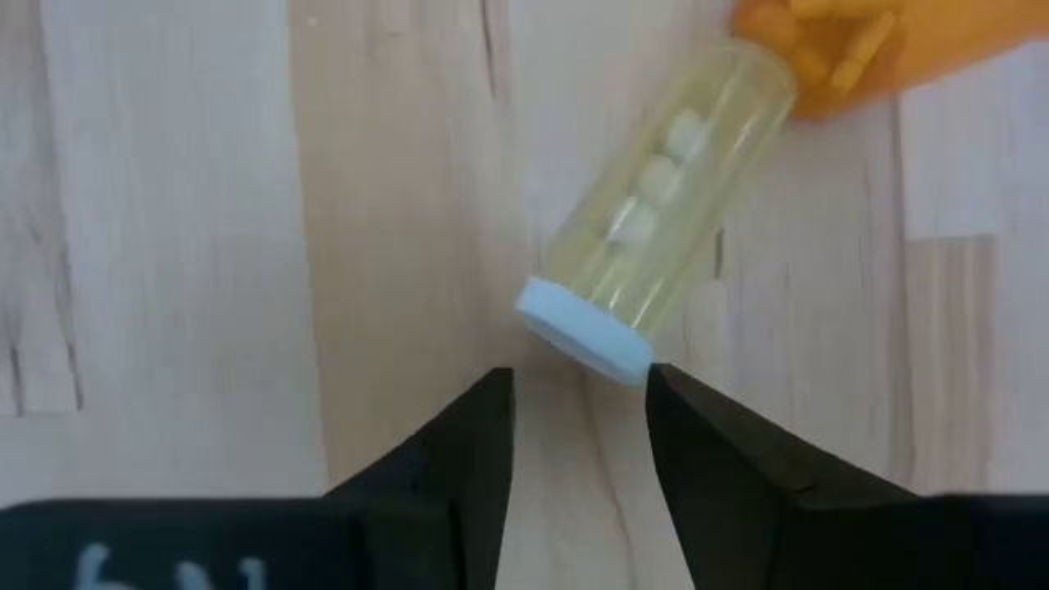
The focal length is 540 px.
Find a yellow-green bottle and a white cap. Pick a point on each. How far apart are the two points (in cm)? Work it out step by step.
Yellow-green bottle: at (679, 154), depth ≈ 10.8 cm
White cap: at (581, 328), depth ≈ 9.0 cm
Difference across the image ≈ 4.0 cm
Depth difference = 10.8 − 9.0 = 1.8 cm
Straight-line distance = √(difference across the image² + depth difference²) = √(4.0² + 1.8²) = 4.4 cm
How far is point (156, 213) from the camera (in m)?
0.103
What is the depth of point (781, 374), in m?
0.118
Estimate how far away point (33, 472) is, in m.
0.101
